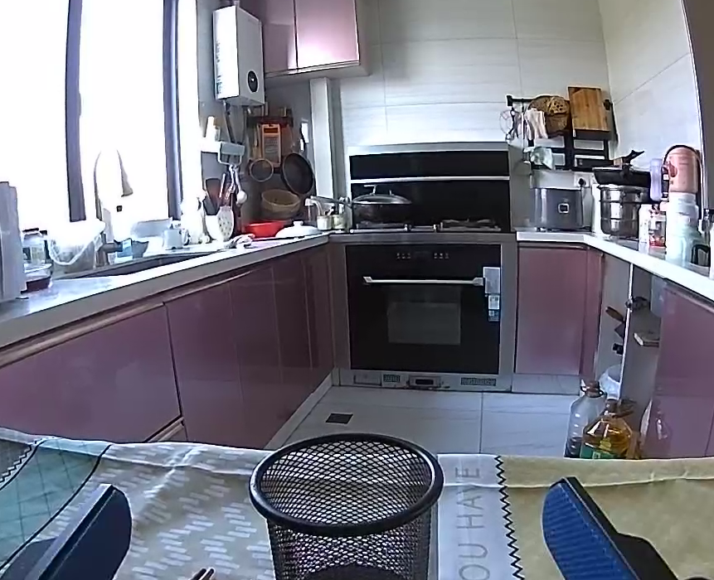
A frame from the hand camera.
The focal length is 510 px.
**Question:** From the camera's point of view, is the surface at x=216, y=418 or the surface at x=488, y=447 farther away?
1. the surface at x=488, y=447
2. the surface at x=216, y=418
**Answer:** 1.

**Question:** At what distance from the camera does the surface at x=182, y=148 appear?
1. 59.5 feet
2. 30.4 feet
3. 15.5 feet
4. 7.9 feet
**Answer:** 4.

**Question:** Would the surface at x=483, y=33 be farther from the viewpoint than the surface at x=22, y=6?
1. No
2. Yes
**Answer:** 2.

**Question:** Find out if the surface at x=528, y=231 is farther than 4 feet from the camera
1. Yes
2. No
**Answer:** 1.

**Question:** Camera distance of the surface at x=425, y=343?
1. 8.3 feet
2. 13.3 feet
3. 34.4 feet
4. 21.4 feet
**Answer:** 1.

